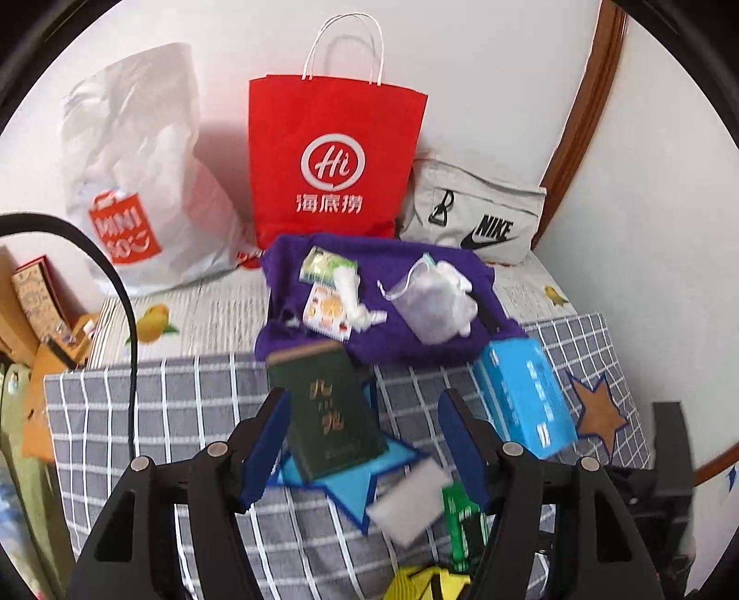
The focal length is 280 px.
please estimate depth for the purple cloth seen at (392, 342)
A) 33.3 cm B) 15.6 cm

A) 33.3 cm

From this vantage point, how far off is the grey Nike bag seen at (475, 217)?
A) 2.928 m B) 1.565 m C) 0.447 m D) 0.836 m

C) 0.447 m

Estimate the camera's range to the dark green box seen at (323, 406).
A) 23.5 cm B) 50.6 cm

A) 23.5 cm

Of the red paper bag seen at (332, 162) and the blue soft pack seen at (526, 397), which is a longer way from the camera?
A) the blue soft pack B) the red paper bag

B) the red paper bag

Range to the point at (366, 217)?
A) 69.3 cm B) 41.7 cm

B) 41.7 cm

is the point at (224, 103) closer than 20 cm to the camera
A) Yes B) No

B) No

